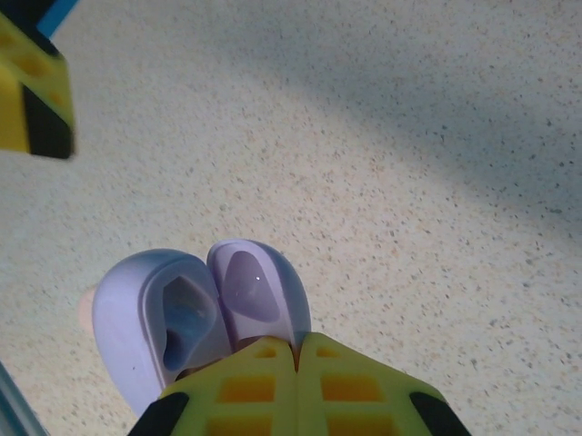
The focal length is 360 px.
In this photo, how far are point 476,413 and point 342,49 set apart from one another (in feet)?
1.136

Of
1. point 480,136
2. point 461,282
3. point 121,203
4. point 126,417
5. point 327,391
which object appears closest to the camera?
point 327,391

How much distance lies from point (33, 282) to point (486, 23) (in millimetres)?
556

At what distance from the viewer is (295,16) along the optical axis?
405 millimetres

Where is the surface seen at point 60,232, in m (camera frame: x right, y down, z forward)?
(-0.278, 0.014, 0.423)

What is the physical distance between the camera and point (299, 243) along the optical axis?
0.322 metres

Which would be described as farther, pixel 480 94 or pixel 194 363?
pixel 480 94

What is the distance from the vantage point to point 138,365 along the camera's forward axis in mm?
74

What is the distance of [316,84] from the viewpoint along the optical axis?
14.46 inches

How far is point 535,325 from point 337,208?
0.563ft

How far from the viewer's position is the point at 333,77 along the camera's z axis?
364 millimetres

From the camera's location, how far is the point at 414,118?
0.322 m

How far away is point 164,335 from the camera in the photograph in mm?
72

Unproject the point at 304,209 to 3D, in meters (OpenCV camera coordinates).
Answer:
(0.011, -0.011, 0.331)

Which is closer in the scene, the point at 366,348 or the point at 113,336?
the point at 113,336

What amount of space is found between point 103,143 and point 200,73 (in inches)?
6.00

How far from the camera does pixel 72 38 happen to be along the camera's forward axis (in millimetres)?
537
